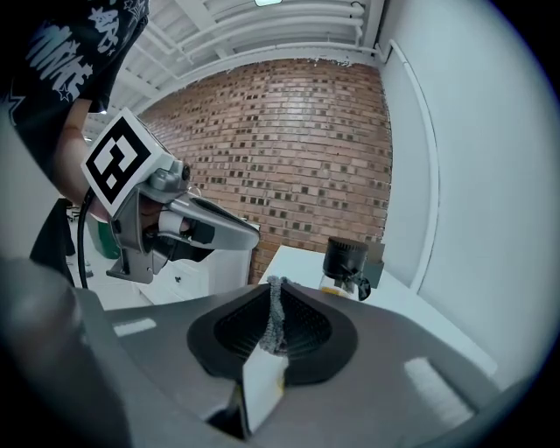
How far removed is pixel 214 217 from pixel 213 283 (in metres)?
0.520

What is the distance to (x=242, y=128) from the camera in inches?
34.16

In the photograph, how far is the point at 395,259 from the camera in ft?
1.725

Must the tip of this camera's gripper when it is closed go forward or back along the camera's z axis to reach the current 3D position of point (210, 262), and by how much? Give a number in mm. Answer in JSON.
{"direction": "forward", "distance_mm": 360}

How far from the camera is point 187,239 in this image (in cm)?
10.7

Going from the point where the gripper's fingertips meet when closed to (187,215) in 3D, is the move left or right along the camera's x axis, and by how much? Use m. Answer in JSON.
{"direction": "left", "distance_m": 0.073}

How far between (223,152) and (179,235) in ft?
3.373

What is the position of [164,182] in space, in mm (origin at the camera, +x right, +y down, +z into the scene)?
(-100, -33, 92)

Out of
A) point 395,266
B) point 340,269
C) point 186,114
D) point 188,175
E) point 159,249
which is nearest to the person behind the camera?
point 340,269

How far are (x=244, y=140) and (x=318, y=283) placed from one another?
3.283 feet

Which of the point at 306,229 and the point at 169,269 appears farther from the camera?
the point at 306,229

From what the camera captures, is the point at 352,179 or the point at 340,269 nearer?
the point at 340,269

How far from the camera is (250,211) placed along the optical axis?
89.2cm

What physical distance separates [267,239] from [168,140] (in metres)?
1.546

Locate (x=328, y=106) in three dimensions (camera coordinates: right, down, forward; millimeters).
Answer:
(348, -796, 720)

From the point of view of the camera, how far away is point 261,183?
864 millimetres

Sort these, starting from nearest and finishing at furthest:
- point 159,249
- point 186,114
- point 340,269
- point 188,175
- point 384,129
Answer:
1. point 340,269
2. point 159,249
3. point 188,175
4. point 384,129
5. point 186,114

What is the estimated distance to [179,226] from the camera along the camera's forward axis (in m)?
0.101

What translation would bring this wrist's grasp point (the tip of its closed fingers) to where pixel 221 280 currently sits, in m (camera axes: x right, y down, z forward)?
(-0.266, 0.236, 0.465)

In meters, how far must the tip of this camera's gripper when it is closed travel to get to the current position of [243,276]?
0.845

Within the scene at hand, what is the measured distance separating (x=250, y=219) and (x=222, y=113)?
957 mm

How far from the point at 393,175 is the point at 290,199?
67.5 centimetres

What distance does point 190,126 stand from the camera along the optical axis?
98.8cm

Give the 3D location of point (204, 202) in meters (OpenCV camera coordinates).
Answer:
(-0.094, -0.022, 0.154)

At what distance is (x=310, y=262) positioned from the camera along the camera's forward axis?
571mm

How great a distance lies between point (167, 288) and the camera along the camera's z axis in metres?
0.542

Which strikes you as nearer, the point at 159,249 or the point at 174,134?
the point at 159,249
